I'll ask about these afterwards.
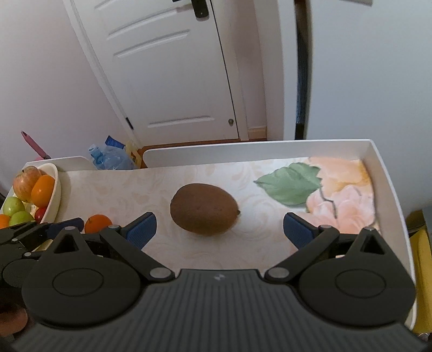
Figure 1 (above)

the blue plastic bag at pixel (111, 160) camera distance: 88.2cm
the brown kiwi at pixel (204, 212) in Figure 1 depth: 17.1cm
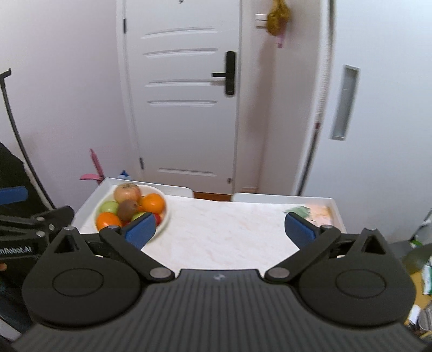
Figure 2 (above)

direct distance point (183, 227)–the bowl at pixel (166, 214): 5.2cm
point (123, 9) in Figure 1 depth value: 72.4cm
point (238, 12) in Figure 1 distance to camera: 73.2cm
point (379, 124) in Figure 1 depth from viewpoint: 23.5cm
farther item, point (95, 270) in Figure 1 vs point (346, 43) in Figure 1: Point (346, 43) in Figure 1
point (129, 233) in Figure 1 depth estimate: 9.2cm
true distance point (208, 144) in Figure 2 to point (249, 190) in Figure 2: 50.8cm
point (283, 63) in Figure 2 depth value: 71.8cm
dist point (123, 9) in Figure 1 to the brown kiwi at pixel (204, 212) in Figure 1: 112.7cm
